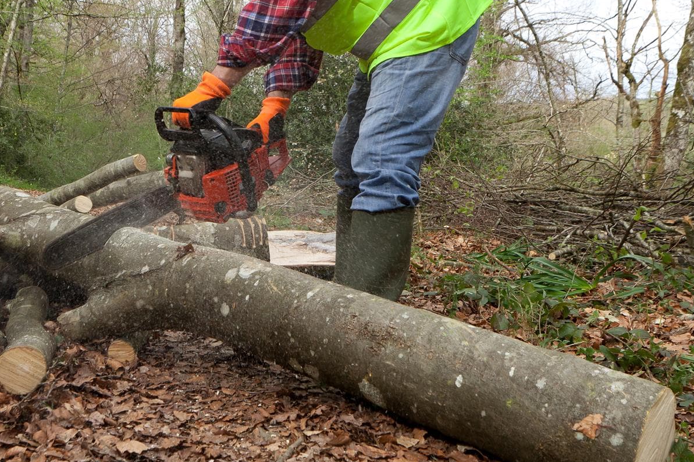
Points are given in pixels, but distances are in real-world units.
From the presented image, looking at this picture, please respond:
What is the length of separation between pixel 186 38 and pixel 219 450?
16.2 m

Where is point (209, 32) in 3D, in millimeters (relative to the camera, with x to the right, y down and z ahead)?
(-4222, -6103, 18096)

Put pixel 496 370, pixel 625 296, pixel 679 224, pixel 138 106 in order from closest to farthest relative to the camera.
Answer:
pixel 496 370
pixel 625 296
pixel 679 224
pixel 138 106

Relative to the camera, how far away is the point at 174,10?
14174 millimetres

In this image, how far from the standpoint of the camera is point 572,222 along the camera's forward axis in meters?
5.39

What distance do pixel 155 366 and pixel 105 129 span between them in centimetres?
1196

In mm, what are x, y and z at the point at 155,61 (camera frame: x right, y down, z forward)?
(-5038, -4471, 15376)

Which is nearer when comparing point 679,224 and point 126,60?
point 679,224

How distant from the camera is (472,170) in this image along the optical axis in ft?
24.9

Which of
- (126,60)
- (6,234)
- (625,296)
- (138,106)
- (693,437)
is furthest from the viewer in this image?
(126,60)

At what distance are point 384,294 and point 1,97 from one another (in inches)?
449

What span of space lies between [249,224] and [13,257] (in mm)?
1328

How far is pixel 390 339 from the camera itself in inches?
83.4

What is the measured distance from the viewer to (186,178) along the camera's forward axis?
9.57 feet

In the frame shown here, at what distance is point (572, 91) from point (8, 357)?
17461 mm

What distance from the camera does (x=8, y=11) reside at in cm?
915

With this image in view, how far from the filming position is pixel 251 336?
2397mm

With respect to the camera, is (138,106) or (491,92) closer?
(491,92)

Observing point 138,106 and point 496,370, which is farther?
point 138,106

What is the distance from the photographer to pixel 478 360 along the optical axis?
6.57 feet

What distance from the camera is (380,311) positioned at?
2188 mm

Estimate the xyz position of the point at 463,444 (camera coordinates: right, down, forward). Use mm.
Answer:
(382, 720, 2202)

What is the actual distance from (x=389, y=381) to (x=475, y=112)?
8.07 metres
